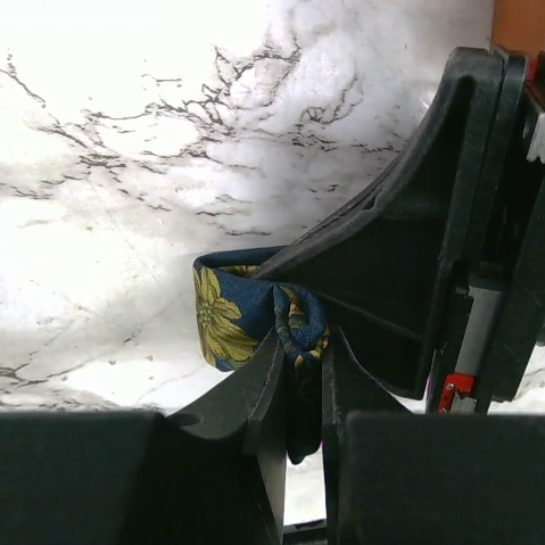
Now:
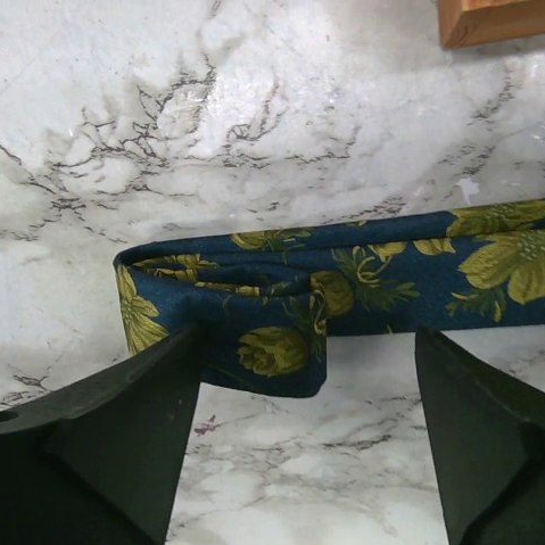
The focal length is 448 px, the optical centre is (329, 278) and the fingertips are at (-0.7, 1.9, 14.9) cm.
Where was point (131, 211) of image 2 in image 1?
[181, 177]
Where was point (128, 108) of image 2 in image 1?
[200, 69]
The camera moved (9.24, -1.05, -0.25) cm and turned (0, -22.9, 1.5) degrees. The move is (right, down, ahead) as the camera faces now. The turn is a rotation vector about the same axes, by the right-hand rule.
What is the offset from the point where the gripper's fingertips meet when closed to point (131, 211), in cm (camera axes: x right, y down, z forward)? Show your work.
Same point in image 1: (181, 177)
Lens distortion: small
Corrected for the turn = (181, 177) rotated by (0, 22.9, -1.5) degrees = (363, 183)
Parallax in x = 363 - 131 = 232 px
Pixels from centre = 363 - 329 = 34 px
Depth = (focal length * move right - pixels from centre * move ahead) / parallax = (448 * 9.24 - 34 * (-0.25)) / 232 = (4139.52 - (-8.5)) / 232 = 4148.02 / 232 = 17.9 cm
Right of the camera = (x - centre x) * depth / focal length = (131 - 329) * 17.9 / 448 = -7.9 cm
Down from the camera = (y - centre y) * depth / focal length = (211 - 278) * 17.9 / 448 = -2.7 cm
From the fingertips = (right, down, depth) - fingertips = (-7.9, -2.7, 17.9) - (-0.7, 1.9, 14.9) = (-7.2, -4.6, 3.0) cm
Would closing now pinch that exact spot? no
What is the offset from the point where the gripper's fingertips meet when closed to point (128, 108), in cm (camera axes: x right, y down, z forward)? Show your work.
Same point in image 1: (200, 69)
Lens distortion: small
Corrected for the turn = (200, 69) rotated by (0, 22.9, -1.5) degrees = (377, 77)
Parallax in x = 377 - 128 = 249 px
Pixels from centre = 377 - 329 = 48 px
Depth = (focal length * move right - pixels from centre * move ahead) / parallax = (448 * 9.24 - 48 * (-0.25)) / 249 = (4139.52 - (-12)) / 249 = 4151.52 / 249 = 16.7 cm
Right of the camera = (x - centre x) * depth / focal length = (128 - 329) * 16.7 / 448 = -7.5 cm
Down from the camera = (y - centre y) * depth / focal length = (108 - 278) * 16.7 / 448 = -6.3 cm
From the fingertips = (right, down, depth) - fingertips = (-7.5, -6.3, 16.7) - (-0.7, 1.9, 14.9) = (-6.8, -8.2, 1.8) cm
Would closing now pinch that exact spot? no
